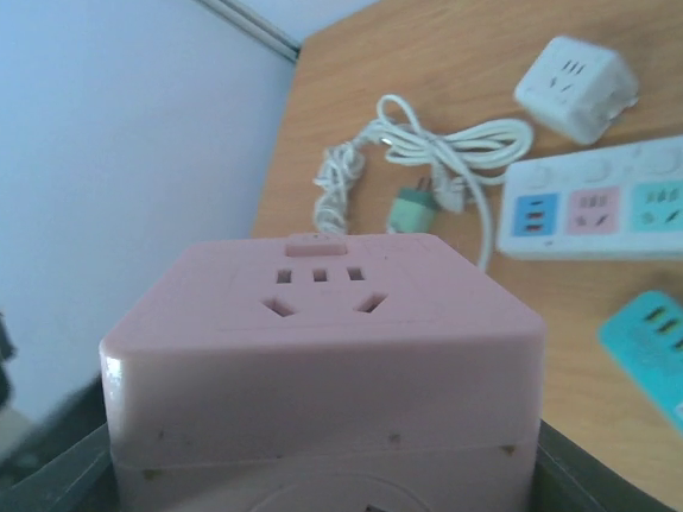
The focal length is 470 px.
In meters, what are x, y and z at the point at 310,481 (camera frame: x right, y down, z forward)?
(-0.004, 0.030, 0.063)

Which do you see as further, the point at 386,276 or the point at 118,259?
the point at 118,259

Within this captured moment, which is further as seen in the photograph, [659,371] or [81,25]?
[81,25]

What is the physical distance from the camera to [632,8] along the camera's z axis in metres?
0.38

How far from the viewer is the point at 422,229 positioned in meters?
0.47

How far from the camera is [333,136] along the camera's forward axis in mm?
648

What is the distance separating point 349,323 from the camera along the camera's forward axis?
6.2 centimetres

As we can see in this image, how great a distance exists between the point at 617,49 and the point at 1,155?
2.229 feet

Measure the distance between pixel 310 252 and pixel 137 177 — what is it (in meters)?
0.67

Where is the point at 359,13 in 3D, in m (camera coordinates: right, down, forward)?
(0.026, -0.357, 0.684)

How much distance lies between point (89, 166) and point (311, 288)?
0.67 meters

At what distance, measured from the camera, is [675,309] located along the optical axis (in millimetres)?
282

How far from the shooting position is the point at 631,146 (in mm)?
327

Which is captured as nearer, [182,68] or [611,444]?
[611,444]

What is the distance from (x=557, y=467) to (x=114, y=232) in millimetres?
697

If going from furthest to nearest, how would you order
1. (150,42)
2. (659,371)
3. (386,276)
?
(150,42), (659,371), (386,276)

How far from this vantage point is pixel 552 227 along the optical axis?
1.156ft

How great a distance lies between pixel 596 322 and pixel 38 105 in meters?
0.68

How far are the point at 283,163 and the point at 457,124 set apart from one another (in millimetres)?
320

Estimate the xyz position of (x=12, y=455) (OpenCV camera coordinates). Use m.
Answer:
(-0.131, 0.080, 0.181)

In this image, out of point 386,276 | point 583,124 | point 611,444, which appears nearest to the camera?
point 386,276

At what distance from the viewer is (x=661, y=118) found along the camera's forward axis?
34.5 cm

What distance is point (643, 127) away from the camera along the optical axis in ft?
1.16
